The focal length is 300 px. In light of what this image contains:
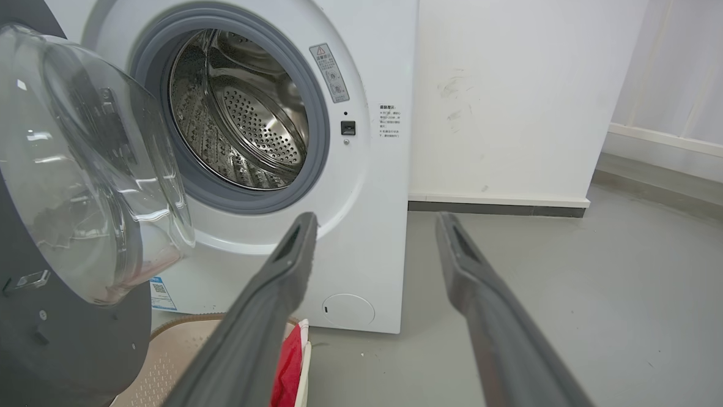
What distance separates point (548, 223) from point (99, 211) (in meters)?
1.23

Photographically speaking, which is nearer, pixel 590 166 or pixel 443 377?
pixel 443 377

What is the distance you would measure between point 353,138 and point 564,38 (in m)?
0.81

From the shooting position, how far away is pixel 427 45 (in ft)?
2.99

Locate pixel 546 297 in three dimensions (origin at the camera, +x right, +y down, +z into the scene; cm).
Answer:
(49.0, 25.0, 77.8)

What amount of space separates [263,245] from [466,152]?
0.77 meters

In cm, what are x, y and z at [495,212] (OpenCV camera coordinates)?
(51.2, 3.3, 113.8)

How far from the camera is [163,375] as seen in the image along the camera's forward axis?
21.67 inches

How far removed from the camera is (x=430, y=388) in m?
0.59

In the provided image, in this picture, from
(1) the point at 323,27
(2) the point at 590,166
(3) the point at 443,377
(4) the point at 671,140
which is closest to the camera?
(1) the point at 323,27

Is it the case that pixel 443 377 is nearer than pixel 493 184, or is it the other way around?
pixel 443 377

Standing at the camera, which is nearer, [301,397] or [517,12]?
[301,397]

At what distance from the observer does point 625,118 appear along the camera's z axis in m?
1.35

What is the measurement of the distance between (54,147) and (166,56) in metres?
0.35

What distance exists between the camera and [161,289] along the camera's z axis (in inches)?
27.71

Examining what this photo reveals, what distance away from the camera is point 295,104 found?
845 millimetres

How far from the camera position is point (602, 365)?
606 millimetres

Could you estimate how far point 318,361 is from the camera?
0.65 meters

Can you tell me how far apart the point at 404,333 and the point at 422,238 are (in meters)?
0.40

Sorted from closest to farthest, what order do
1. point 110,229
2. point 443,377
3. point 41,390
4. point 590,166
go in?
point 41,390 → point 110,229 → point 443,377 → point 590,166

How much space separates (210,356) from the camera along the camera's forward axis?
0.209 feet

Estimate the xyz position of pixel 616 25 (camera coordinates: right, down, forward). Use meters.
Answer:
(0.732, -0.513, 0.816)

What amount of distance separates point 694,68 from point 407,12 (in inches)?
61.00
